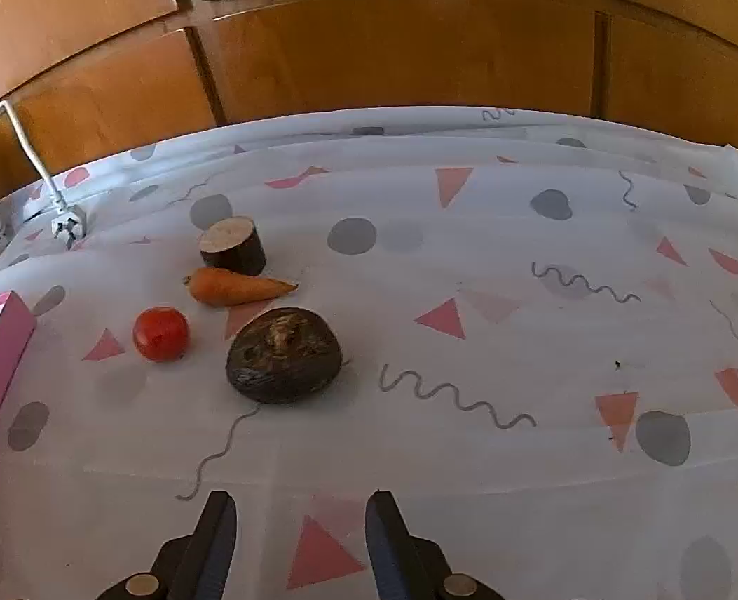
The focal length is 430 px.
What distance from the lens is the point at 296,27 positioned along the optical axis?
348 millimetres

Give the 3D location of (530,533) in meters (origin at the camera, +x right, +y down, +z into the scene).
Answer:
(0.060, 0.077, 0.127)

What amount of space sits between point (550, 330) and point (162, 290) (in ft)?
0.72

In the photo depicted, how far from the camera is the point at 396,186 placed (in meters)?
0.28

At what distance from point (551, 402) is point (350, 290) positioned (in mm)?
117

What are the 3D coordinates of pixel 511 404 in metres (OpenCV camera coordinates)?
(0.061, 0.041, 0.170)

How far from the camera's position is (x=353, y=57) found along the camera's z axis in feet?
1.21

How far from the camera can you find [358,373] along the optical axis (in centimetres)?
18.8

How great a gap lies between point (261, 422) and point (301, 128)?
31.2 centimetres

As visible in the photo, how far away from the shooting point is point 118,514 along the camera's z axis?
0.13 m

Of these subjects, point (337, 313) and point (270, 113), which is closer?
point (337, 313)

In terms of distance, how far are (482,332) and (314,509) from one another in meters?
0.11

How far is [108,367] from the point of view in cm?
19.7

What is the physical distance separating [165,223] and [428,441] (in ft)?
0.79

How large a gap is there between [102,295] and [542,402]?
26.1 cm

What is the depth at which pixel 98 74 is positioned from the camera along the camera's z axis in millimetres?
349

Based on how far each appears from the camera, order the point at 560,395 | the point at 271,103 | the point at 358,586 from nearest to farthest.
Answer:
the point at 358,586, the point at 560,395, the point at 271,103

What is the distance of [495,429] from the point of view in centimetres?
16.1

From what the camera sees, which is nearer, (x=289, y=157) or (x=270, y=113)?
(x=289, y=157)

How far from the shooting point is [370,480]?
147mm

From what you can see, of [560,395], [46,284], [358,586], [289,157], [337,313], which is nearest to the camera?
[358,586]

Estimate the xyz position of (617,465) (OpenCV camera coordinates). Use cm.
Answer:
(10.3, 5.9, 14.4)
